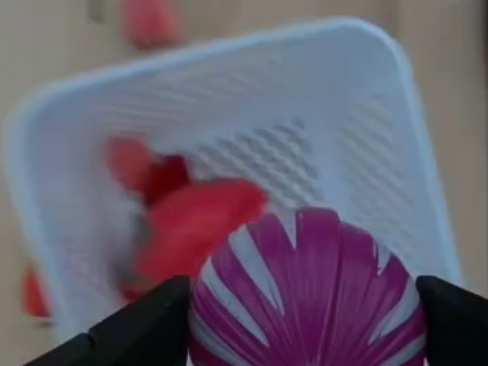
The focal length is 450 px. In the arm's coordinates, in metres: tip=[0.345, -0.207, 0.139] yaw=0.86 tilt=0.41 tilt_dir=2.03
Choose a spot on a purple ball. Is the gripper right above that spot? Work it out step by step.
Purple ball: pixel (307, 320)
Where the gripper would land: (304, 299)
Gap right in the picture ≈ -0.006 m
Gap up in the picture ≈ -0.001 m
Picture right, in the arm's axes = (cos(yaw), sin(yaw)) = (cos(0.86), sin(0.86)) = (0.652, 0.758)
Picture up, in the arm's axes = (-sin(yaw), cos(yaw)) = (-0.758, 0.652)
Move = gap right · picture right + gap up · picture up = -0.006 · (0.652, 0.758) + (-0.001) · (-0.758, 0.652) = (-0.003, -0.005) m
Target = tip + move = (0.345, -0.207) + (-0.003, -0.005) = (0.342, -0.212) m
Length of the move = √((-0.003)² + (-0.005)²) = 0.006 m
Lined up (within 0.02 m)? 0.006 < 0.02, so yes
